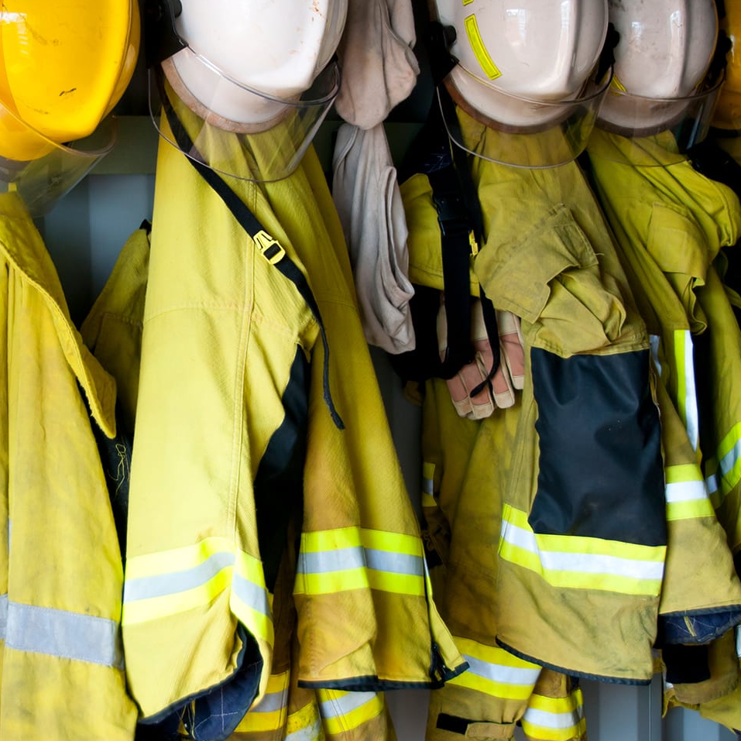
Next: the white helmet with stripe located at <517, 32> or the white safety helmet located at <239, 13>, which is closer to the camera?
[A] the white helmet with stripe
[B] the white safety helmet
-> B
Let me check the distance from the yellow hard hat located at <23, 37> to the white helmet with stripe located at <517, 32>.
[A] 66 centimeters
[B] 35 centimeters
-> A
